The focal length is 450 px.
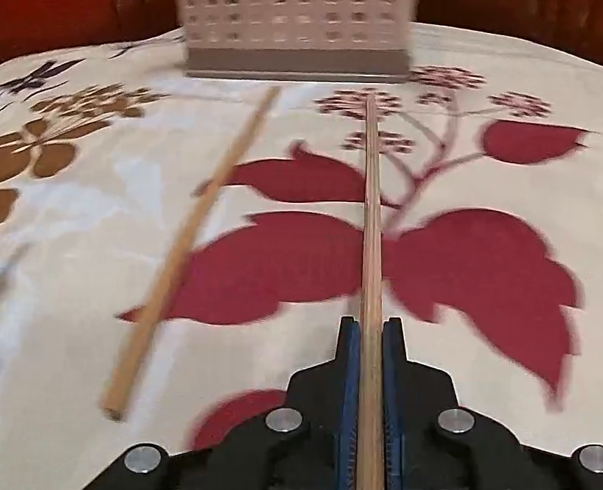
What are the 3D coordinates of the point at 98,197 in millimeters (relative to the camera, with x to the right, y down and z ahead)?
(-103, -22, 212)

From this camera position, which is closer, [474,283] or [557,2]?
[474,283]

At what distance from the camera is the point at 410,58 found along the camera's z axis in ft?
1.00

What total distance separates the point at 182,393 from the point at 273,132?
167 mm

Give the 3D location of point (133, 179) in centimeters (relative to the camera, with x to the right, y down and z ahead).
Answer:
(-8.8, -3.3, 22.3)

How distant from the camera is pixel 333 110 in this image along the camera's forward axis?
27.1 cm

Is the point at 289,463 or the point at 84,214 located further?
the point at 84,214

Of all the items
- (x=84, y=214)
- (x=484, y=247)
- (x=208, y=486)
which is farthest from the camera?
(x=84, y=214)

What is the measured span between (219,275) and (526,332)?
0.352 ft

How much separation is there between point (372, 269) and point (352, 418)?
7.2 cm

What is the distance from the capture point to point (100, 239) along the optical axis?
7.29 inches

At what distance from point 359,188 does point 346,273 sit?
5.7cm

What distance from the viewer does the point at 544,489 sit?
0.202 ft

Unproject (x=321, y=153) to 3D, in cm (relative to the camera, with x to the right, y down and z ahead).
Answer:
(1.0, -4.7, 22.8)

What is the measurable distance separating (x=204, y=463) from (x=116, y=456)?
0.05 metres

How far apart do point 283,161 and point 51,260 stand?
0.400 feet

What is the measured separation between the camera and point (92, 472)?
104mm

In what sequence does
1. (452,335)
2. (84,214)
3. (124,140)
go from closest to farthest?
(452,335) → (84,214) → (124,140)

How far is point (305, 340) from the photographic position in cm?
13.8

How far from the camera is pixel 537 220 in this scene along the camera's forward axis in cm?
17.1

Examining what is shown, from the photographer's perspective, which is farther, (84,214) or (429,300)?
(84,214)

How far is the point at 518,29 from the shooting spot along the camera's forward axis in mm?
595

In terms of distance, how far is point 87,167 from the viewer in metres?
0.24
